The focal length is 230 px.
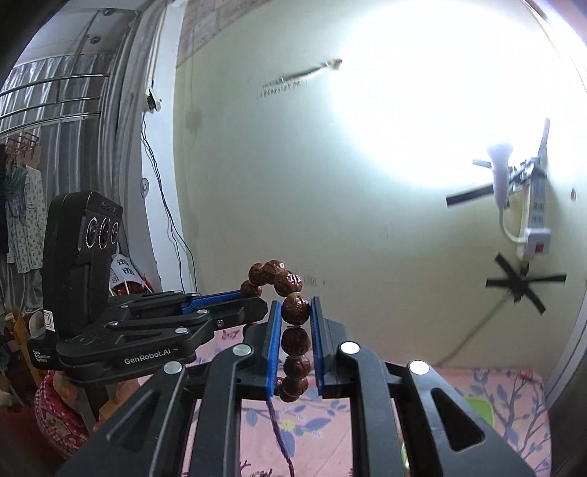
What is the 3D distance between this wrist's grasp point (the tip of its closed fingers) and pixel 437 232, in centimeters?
38.0

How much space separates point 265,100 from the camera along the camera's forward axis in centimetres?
50.5

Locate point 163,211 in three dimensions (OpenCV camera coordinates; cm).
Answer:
(-51.5, -14.8, 76.9)

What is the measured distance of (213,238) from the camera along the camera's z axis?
0.74 metres

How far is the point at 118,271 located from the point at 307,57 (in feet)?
3.55

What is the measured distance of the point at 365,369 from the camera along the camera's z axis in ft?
0.22

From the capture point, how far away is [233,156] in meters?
0.61

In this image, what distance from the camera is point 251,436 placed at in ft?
1.07

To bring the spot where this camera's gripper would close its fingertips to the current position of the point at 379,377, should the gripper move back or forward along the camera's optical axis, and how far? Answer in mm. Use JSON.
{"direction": "back", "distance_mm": 66}

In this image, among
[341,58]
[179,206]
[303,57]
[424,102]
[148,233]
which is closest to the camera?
[424,102]

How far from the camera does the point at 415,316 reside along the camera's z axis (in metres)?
0.44

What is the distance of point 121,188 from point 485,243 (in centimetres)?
133.1

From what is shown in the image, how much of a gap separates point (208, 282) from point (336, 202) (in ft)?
1.98

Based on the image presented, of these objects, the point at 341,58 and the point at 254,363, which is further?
the point at 341,58

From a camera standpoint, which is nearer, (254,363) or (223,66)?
(254,363)

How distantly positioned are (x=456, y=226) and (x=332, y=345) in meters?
0.41

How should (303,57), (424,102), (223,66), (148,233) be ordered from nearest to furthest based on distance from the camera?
(424,102) → (303,57) → (223,66) → (148,233)

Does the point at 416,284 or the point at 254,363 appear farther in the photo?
the point at 416,284

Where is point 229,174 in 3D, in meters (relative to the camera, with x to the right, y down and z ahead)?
(-0.196, -0.225, 0.633)

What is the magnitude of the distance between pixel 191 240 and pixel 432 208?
81.3 centimetres

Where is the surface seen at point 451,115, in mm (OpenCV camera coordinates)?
(302, -258, 298)

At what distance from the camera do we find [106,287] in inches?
4.96

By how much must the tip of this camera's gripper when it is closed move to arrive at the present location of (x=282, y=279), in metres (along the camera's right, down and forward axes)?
(-0.009, -0.018, 0.013)

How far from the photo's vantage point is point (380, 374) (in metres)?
0.07

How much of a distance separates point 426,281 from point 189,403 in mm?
470

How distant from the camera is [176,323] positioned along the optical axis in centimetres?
11.1

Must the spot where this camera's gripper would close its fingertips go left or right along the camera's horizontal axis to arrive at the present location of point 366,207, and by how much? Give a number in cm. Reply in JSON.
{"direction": "right", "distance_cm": 14.8}
